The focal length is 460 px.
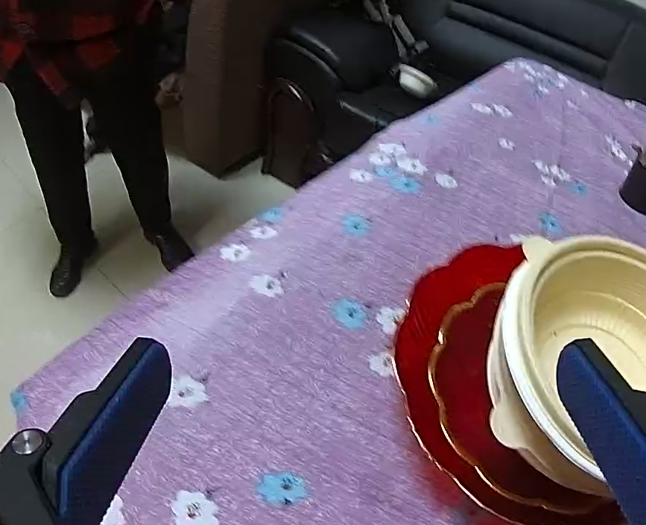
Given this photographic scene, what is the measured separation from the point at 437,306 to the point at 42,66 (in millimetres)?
836

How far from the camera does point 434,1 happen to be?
1.415 m

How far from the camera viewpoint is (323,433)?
0.790 ft

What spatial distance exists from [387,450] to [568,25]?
1.520 meters

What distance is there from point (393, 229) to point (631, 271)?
18.4 cm

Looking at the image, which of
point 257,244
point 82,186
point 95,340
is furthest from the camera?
point 82,186

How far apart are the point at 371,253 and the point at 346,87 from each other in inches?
41.35

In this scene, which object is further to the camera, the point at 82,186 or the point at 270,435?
the point at 82,186

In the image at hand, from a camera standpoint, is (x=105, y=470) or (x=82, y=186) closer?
(x=105, y=470)

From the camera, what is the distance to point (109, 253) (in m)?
1.324

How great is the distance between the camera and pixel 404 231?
0.357 m

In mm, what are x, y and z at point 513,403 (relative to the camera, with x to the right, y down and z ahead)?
(79, 62, 178)

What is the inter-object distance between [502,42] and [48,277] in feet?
5.442

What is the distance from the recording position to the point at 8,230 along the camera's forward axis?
4.366ft

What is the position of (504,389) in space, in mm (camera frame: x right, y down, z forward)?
(78, 58, 187)

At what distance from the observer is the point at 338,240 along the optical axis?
342 mm

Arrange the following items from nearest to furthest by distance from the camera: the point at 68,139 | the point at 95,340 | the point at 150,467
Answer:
the point at 150,467, the point at 95,340, the point at 68,139

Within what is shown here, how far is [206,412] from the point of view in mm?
239

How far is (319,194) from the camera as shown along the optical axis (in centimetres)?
38.0

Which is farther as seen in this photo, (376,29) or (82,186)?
(376,29)

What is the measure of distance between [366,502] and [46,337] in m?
1.195

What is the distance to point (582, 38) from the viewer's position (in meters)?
1.201

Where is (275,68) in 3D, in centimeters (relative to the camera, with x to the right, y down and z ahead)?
(-16.1, -61.1, 136.7)
